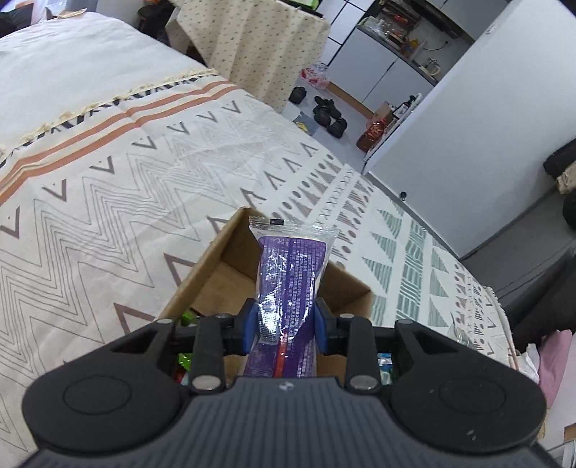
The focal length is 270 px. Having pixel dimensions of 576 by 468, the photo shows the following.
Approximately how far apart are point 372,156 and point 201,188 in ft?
5.056

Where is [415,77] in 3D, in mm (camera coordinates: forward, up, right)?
(1909, 1487, 1187)

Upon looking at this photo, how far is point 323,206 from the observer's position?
0.478 m

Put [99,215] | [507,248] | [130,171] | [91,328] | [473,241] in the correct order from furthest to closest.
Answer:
[473,241] > [507,248] > [130,171] > [99,215] > [91,328]

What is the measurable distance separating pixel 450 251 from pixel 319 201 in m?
1.530

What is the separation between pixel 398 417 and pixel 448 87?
1587 millimetres

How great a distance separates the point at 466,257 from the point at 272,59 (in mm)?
1681

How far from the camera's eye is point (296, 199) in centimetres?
45.4

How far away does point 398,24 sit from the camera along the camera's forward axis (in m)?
1.903

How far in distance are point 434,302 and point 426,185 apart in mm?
1199

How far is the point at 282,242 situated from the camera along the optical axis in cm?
15.9

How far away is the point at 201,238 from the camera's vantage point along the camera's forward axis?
0.309 meters

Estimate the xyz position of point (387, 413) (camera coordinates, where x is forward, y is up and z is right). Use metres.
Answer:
(0.047, -0.039, 0.023)

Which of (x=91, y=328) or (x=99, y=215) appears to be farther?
(x=99, y=215)

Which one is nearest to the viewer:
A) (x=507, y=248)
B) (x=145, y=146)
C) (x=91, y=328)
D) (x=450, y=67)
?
(x=91, y=328)

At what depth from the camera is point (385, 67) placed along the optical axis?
1.984 m

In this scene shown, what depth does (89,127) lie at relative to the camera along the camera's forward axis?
0.316 m

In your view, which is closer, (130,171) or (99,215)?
(99,215)

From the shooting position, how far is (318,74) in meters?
2.078

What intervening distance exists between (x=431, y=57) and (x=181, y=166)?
297.4cm

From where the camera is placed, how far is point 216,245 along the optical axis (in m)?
0.205

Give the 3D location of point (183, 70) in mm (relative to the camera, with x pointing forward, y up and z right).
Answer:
(522, 412, -247)

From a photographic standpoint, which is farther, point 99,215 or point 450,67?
point 450,67
